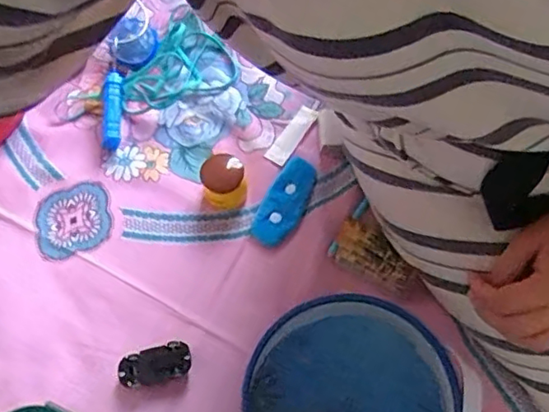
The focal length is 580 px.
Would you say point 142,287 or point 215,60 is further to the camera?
point 215,60

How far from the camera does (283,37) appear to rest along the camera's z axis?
0.306 m

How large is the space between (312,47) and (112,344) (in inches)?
15.46

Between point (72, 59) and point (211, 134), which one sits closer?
point (72, 59)

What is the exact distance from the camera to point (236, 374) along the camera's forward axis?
1.789 ft

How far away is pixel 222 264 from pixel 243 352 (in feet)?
0.320

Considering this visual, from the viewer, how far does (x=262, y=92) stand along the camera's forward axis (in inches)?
27.15

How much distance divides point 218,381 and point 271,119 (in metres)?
0.300

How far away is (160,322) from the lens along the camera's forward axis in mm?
586

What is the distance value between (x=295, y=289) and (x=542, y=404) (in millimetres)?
245

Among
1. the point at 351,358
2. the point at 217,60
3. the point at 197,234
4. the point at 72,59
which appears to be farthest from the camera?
the point at 217,60

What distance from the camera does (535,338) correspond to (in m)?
0.452

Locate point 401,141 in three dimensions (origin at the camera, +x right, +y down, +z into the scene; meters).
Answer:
(0.106, -0.054, 0.487)

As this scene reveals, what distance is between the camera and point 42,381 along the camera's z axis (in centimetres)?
56.1

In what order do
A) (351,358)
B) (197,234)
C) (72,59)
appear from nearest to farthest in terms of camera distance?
(72,59) < (351,358) < (197,234)

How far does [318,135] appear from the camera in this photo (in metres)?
0.660

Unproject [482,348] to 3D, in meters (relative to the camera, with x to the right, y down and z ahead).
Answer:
(0.195, 0.133, 0.544)

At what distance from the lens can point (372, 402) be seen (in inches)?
20.92

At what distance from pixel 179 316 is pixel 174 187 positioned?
0.473 feet

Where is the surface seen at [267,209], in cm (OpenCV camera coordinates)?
(-0.7, 0.4, 62.1)

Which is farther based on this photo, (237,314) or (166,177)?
(166,177)

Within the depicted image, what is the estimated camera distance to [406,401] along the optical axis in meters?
0.526

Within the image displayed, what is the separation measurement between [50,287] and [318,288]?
0.907 feet
